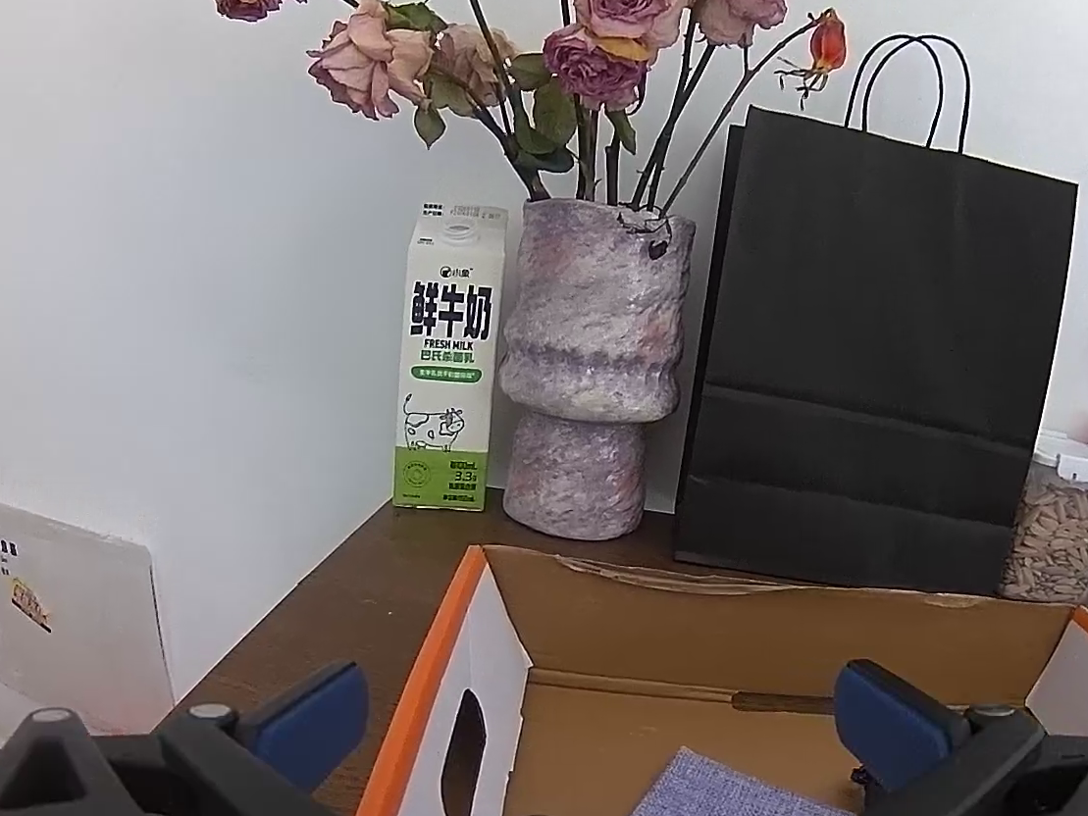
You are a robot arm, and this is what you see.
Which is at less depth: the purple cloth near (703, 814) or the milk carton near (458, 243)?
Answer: The purple cloth is nearer.
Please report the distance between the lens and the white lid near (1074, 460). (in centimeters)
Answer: I'd estimate 46.8 centimeters.
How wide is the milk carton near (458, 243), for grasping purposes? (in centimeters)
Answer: Maybe 7.0 centimeters.
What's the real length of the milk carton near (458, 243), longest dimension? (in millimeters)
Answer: It's about 230 millimeters long.
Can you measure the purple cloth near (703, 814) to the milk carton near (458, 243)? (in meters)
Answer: Around 0.410 meters, point to point.
